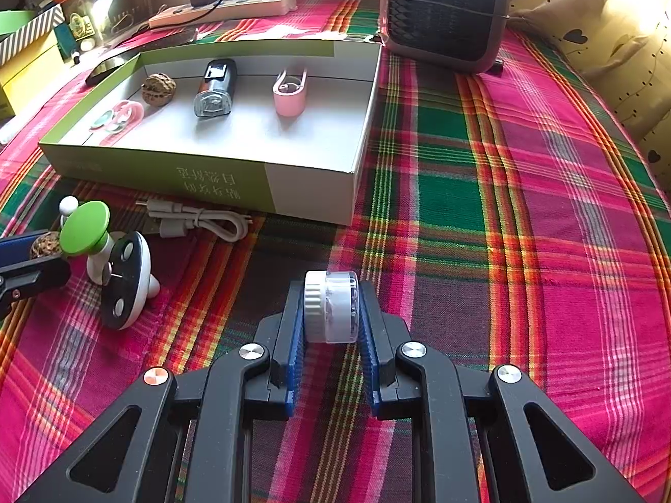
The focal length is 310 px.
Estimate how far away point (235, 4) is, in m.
0.38
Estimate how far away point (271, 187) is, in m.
0.14
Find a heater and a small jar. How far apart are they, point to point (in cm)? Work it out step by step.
Heater: pixel (444, 0), depth ~ 20.7 cm
Small jar: pixel (331, 307), depth ~ 10.3 cm
Difference in the image plane ~ 23.1 cm
Depth difference = 20.7 - 10.3 = 10.4 cm
Straight-line distance = sqrt(difference in the image plane**2 + depth difference**2) = sqrt(23.1**2 + 10.4**2) = 25.3 cm
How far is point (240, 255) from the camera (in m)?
0.14
